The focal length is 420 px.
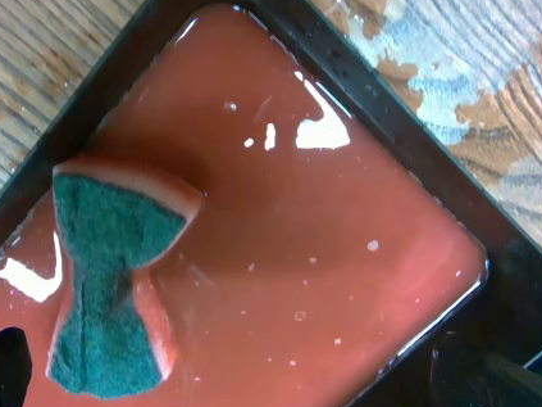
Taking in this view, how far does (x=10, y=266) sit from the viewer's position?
6.49 inches

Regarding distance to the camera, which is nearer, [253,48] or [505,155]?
[253,48]

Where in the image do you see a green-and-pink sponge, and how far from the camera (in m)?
(109,286), 0.147 m

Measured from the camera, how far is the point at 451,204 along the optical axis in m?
0.180

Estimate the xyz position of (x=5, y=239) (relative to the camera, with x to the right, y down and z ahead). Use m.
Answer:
(-0.107, 0.015, 0.158)

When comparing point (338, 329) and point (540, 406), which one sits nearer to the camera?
point (540, 406)

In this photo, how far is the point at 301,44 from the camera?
153mm

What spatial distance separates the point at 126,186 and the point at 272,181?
60 mm

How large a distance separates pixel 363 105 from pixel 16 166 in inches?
5.50

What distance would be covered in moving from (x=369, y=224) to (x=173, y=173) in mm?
86

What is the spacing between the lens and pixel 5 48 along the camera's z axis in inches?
5.76

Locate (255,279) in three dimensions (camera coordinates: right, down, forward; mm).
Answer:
(-7, 33, 185)

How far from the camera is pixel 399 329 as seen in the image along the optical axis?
20.3cm

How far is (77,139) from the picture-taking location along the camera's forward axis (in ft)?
0.469

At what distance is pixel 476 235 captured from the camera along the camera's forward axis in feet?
0.620

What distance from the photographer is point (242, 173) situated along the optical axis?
16.9 cm

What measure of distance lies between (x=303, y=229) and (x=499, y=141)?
92 mm
